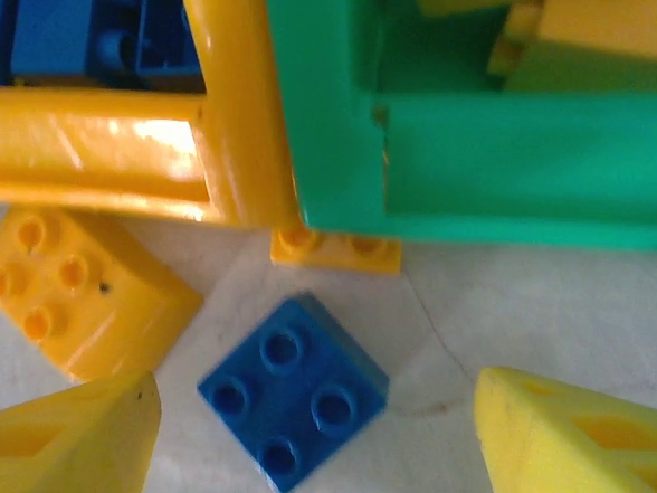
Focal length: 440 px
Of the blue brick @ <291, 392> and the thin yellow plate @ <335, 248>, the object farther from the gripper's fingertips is the thin yellow plate.
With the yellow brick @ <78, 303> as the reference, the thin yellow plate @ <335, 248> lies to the right in the picture.
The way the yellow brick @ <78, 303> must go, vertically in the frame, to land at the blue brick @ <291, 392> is down.
